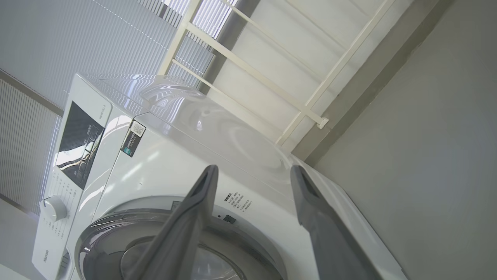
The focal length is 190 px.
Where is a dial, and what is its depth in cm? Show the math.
Pixel: (52, 206)
Endpoints: (48, 197), (58, 220)
Size in the image = sqrt((58 - 48)^2 + (220 - 197)^2) = 25 px
Actual size ≈ 5.1 cm
Depth = focal length * actual size / size in the image = 190 * 5.1 / 25 = 38.8 cm
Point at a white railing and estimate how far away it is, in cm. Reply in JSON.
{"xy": [192, 10], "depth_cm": 80.1}
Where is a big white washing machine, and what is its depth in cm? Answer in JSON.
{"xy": [145, 132], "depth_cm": 31.3}
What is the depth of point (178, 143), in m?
0.32
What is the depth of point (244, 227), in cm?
36.2
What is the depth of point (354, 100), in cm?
97.7
